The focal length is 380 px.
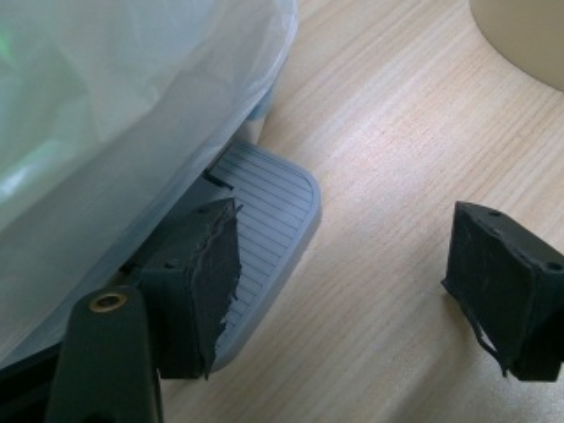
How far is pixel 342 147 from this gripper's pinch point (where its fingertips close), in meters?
0.040

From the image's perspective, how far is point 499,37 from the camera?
148 millimetres

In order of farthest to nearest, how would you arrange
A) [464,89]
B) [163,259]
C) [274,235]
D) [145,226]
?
[464,89], [274,235], [145,226], [163,259]

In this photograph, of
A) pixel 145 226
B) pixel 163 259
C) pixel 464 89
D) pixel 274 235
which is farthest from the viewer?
pixel 464 89

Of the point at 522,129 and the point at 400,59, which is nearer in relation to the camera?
the point at 522,129

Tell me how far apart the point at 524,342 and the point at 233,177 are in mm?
92

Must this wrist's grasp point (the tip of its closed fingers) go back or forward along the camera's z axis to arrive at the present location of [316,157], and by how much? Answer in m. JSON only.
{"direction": "forward", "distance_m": 0.027}

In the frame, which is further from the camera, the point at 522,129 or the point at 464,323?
the point at 522,129

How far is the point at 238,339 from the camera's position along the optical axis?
0.106 m

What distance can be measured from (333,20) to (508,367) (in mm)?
160

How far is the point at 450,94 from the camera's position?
13.9cm

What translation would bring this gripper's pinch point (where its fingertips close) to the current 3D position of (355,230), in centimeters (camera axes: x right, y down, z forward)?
(0.4, -0.1, 0.9)

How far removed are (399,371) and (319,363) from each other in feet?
0.069

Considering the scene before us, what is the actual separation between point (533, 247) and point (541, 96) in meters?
0.094

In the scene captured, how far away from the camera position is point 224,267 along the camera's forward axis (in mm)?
86

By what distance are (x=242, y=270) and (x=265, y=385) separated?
3.2 cm

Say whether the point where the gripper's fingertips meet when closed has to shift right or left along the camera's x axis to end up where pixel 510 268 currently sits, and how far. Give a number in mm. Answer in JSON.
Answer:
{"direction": "right", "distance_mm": 22}

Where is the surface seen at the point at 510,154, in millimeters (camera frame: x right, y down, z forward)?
(77, -19, 122)

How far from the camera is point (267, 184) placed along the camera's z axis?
123 mm

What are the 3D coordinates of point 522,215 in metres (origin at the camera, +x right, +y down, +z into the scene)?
(0.074, 0.001, 0.111)

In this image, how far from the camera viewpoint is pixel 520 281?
0.207 ft

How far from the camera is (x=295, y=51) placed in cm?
16.9

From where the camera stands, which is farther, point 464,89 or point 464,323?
point 464,89

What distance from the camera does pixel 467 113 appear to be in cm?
13.3

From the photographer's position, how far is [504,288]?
2.67 inches

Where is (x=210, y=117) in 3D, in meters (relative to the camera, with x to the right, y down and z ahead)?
(-0.017, -0.023, 0.094)

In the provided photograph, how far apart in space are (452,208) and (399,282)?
3.0 cm
